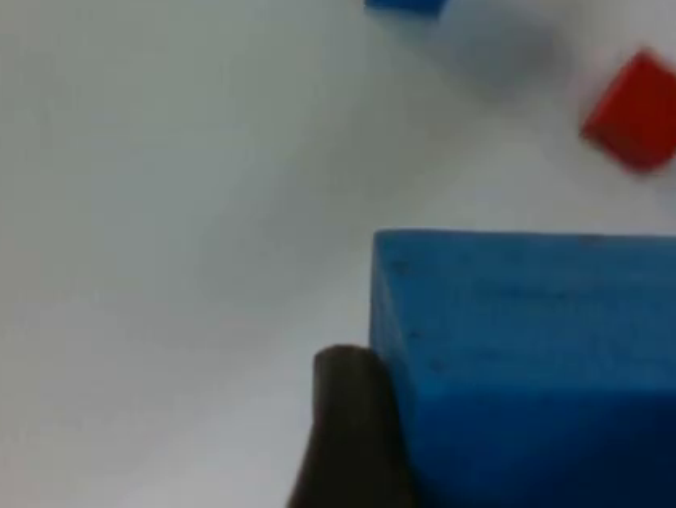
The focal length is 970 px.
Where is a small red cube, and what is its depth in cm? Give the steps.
Location: (647, 108)
Endpoints: (616, 158), (675, 72)
Apparent span = sqrt((675 - 616)^2 + (158 - 72)^2) = 104 px
Real span: about 3.7 cm
Depth = focal length * real span / apparent span = 970 * 3.7 / 104 = 34.5 cm
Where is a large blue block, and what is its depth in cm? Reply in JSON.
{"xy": [559, 364], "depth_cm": 9.6}
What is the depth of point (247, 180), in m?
0.375
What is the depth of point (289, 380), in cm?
36.0
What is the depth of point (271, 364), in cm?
36.2
